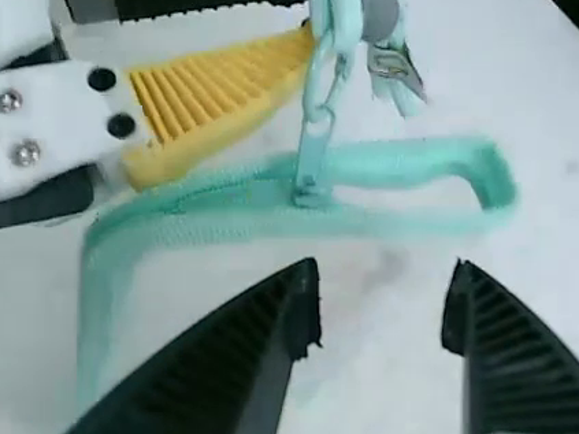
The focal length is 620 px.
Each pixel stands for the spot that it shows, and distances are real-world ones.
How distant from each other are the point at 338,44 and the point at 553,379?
0.080 m

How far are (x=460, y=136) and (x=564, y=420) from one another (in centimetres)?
37.5

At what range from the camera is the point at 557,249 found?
0.411m

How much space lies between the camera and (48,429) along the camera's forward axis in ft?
1.089

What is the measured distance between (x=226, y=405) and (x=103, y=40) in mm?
371

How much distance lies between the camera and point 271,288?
0.417 feet

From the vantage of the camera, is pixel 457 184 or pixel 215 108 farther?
pixel 457 184

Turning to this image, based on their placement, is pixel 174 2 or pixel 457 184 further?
pixel 457 184

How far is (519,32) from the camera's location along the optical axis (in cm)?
48.3

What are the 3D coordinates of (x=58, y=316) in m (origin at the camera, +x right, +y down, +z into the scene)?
(-0.125, 0.054, 0.355)

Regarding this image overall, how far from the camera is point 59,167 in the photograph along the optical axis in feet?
0.381

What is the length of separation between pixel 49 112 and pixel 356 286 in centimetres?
28.2

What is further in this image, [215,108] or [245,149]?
[245,149]

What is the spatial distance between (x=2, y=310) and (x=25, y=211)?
256mm

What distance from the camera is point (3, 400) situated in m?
0.335

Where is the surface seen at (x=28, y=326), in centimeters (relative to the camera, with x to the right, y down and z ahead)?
(-13.9, 5.8, 35.1)

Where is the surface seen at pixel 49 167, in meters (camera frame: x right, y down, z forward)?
(-0.043, -0.009, 0.115)

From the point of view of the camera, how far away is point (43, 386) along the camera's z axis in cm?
34.1

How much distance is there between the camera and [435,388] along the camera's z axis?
36.4 cm

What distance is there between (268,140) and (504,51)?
8.35 inches

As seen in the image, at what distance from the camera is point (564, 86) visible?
18.44 inches
